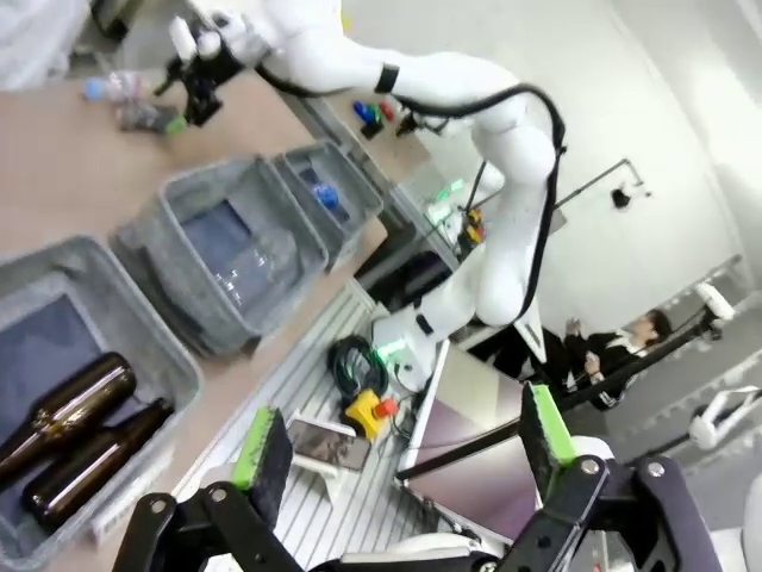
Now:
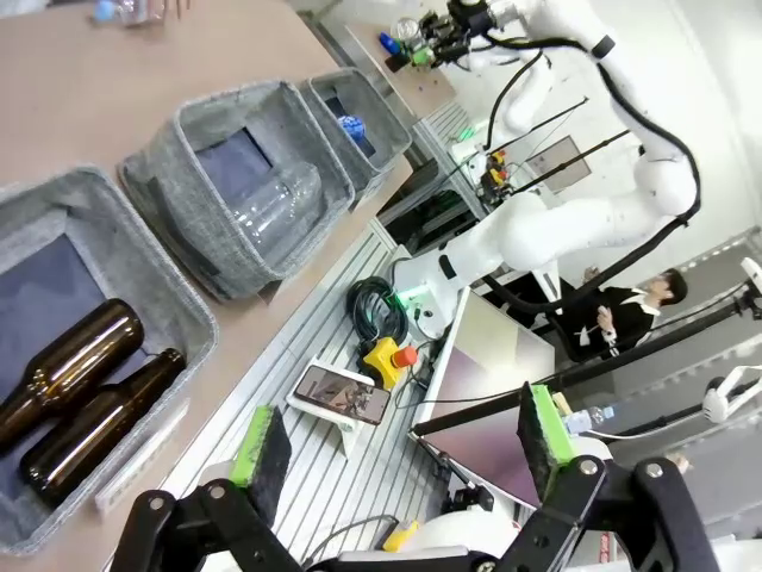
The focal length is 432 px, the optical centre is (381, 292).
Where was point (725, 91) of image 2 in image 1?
[694, 125]
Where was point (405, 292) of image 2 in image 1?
[384, 348]
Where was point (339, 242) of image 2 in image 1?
[316, 302]
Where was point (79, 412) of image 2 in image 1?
[79, 449]
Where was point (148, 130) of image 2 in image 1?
[136, 201]
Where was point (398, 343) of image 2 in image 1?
[379, 396]
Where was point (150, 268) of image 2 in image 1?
[141, 325]
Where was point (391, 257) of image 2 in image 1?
[369, 316]
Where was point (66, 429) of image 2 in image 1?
[65, 463]
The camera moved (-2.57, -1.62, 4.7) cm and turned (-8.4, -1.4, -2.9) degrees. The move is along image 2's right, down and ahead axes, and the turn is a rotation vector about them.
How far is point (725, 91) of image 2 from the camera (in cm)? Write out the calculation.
Match in image 1: (694, 125)
Lens distortion: too large to triangulate
Depth ≈ 233.0 cm
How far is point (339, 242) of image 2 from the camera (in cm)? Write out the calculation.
Match in image 1: (316, 302)
Lens distortion: small
Corrected for the turn = (316, 302) rotated by (8.4, 1.4, 2.9) degrees = (327, 235)
Disparity in x = 327 - 339 = -12 px
Pixels from centre = 327 - 381 = -54 px
Depth = (focal length * move right - pixels from centre * move ahead) / disparity = (432 * (-2.57) - (-54) * 4.7) / (-12) = (-1110.24 - (-253.8)) / (-12) = -856.44 / (-12) = 71.4 cm
